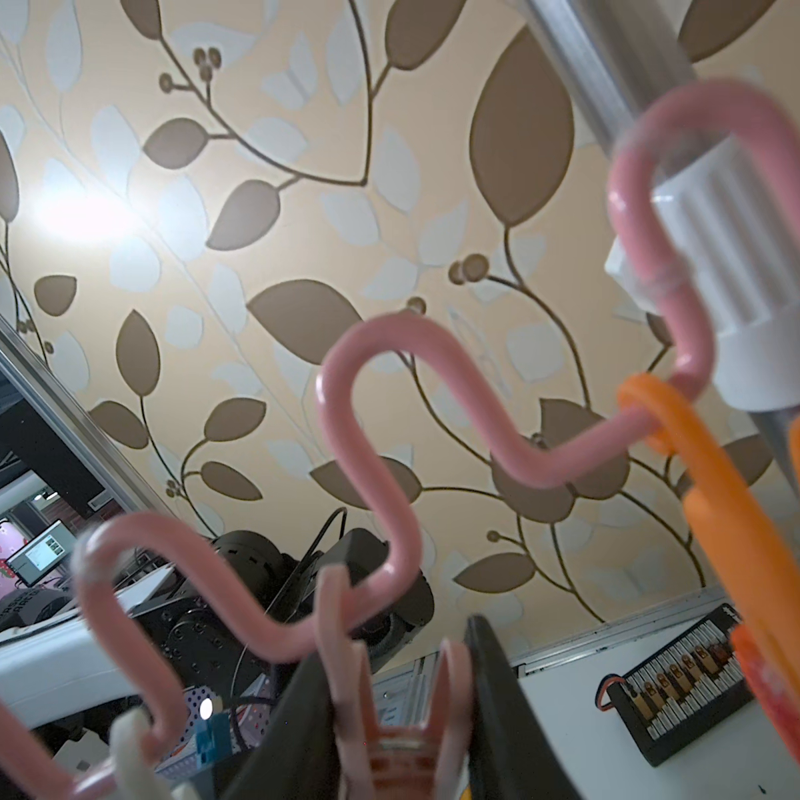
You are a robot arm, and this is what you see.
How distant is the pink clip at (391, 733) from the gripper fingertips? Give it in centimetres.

Roughly 1.7cm.

